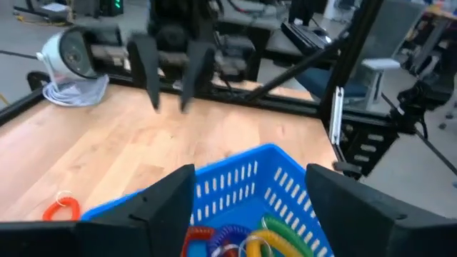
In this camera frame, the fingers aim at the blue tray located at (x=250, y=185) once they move down.
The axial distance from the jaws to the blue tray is 22.5 centimeters.
